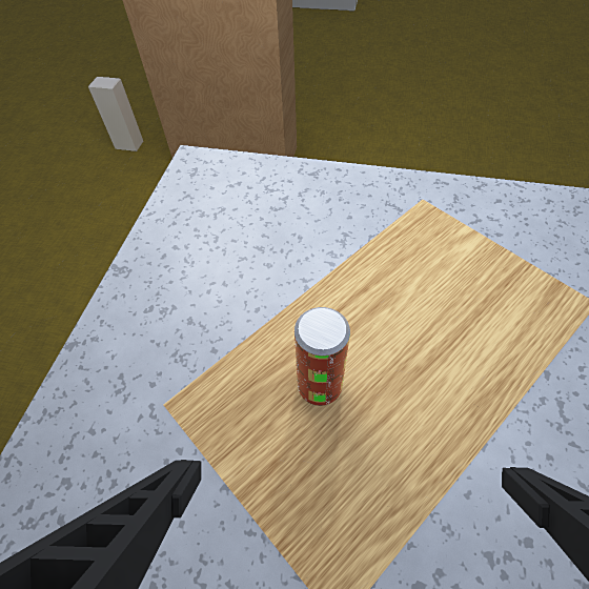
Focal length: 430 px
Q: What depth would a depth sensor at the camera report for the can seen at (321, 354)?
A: ~0.392 m
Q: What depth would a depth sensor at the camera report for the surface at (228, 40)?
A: ~1.366 m
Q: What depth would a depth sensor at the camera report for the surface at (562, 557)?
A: ~0.406 m
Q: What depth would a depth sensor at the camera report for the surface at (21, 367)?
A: ~1.312 m
